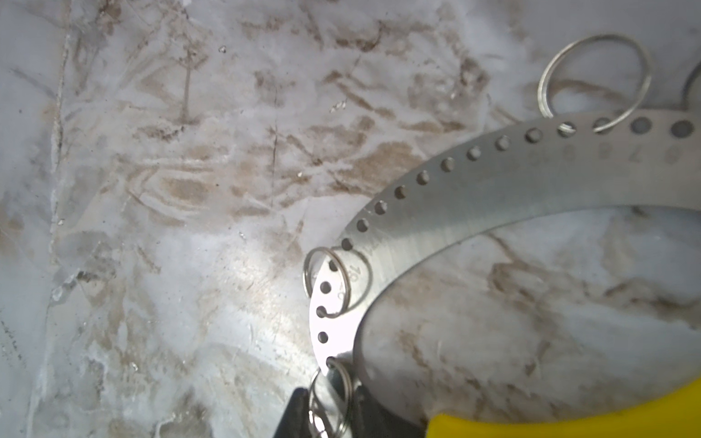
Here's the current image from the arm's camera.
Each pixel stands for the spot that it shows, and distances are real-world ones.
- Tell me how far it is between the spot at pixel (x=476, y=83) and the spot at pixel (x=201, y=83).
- 11.6 centimeters.
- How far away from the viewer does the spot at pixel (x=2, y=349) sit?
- 16.2 centimeters.
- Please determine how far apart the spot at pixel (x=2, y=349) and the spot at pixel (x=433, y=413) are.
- 23.8 centimeters.
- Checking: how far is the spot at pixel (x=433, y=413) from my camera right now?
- 9.6 centimeters.
